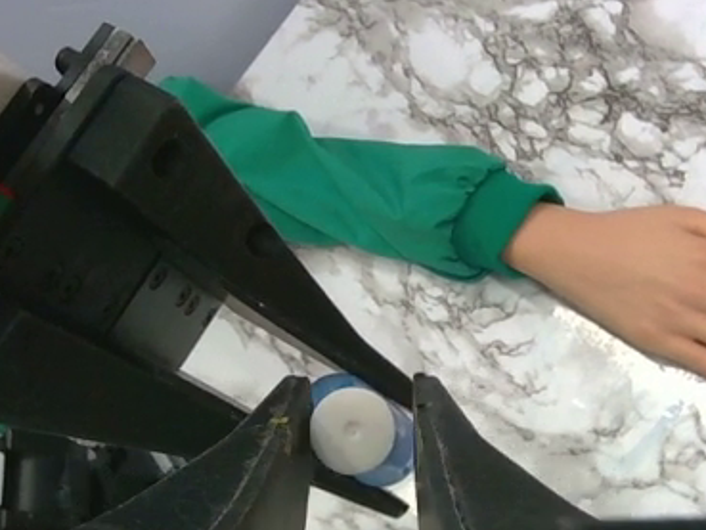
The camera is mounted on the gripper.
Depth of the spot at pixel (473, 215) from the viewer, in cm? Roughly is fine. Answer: 46 cm
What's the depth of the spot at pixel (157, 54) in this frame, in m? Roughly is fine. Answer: 0.72 m
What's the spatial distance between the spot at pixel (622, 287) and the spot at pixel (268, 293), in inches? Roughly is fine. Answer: 12 in
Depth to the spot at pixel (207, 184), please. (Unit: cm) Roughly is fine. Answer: 15 cm
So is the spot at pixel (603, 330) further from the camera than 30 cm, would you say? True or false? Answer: True
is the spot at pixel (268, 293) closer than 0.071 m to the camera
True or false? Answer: False
